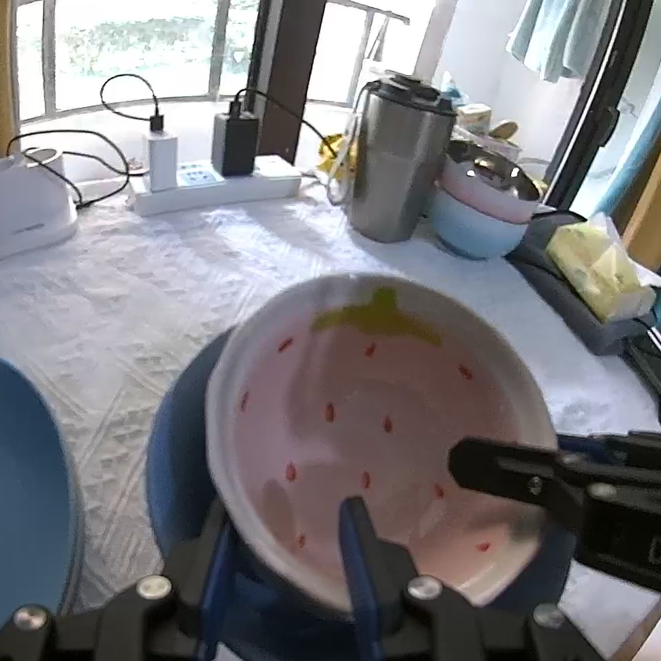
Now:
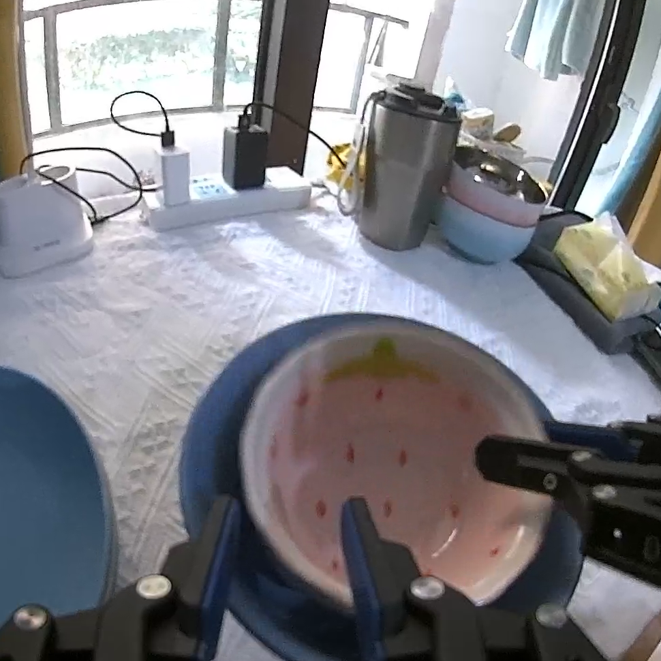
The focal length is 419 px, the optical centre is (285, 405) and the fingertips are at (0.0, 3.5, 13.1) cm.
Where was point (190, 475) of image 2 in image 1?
[161, 464]
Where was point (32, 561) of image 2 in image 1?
[0, 551]
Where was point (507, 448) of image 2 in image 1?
[486, 449]
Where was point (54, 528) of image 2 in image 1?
[22, 517]
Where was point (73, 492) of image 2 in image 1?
[42, 480]
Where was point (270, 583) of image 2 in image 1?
[246, 581]
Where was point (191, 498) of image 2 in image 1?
[161, 488]
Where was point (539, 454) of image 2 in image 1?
[521, 457]
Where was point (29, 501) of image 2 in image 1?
out of view
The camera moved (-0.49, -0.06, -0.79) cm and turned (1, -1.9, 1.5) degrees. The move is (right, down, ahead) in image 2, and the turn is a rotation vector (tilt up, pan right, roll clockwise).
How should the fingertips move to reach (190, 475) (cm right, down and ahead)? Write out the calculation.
Match in image 1: (161, 464)
Lens distortion: too large to triangulate
Estimated depth ≈ 13.7 cm
Right of the camera = (x - centre x) · depth / focal length = (190 - 285) · 13.7 / 419 = -3.1 cm
Down from the camera = (y - centre y) · depth / focal length = (475 - 405) · 13.7 / 419 = 2.3 cm
Offset = (right, down, depth) - fingertips = (-3.1, 2.3, 13.7) - (0.0, 3.5, 13.1) = (-3.1, -1.2, 0.6) cm
Between the fingers? maybe
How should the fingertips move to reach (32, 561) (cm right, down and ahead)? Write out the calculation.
Match in image 1: (0, 551)
Lens distortion: too large to triangulate
Estimated depth ≈ 16.8 cm
Right of the camera ≈ -12.5 cm
Down from the camera ≈ 7.7 cm
Offset = (right, down, depth) - fingertips = (-12.5, 7.7, 16.8) - (0.0, 3.5, 13.1) = (-12.5, 4.2, 3.7) cm
Between the fingers? no
